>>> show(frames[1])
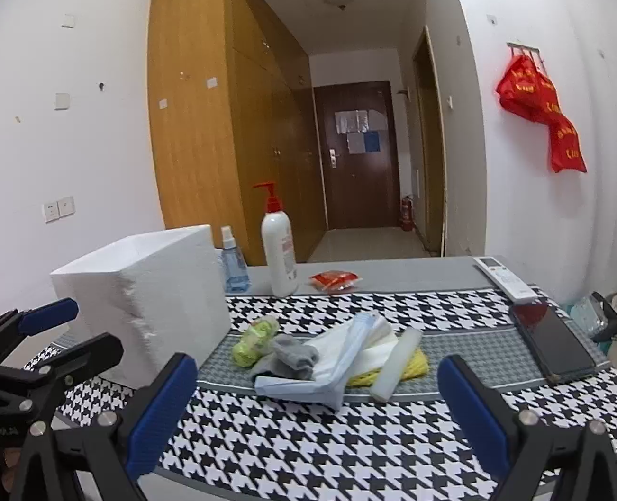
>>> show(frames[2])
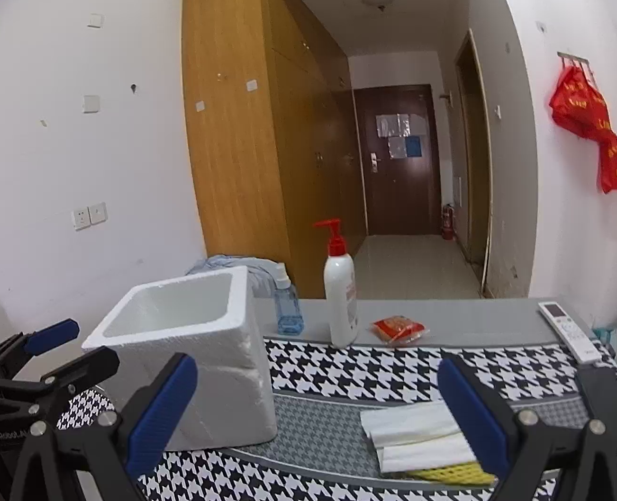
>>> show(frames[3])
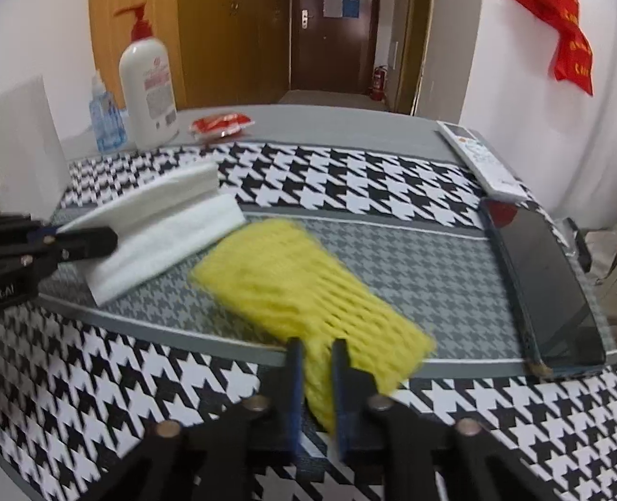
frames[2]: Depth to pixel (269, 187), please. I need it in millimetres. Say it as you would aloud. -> one thousand five hundred twenty-nine millimetres
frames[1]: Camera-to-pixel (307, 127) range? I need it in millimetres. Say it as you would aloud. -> three thousand two hundred seventeen millimetres
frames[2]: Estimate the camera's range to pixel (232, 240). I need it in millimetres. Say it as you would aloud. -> one thousand seven hundred sixteen millimetres
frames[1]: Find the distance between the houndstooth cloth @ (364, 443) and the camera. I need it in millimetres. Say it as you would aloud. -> two hundred five millimetres
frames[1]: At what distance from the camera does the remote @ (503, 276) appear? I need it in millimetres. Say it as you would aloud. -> four hundred twenty-two millimetres
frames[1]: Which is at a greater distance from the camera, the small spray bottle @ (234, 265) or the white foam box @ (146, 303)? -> the small spray bottle
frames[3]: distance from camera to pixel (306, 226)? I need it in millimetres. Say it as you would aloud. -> two hundred five millimetres
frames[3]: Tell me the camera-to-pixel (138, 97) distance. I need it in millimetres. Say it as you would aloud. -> two hundred sixty-four millimetres
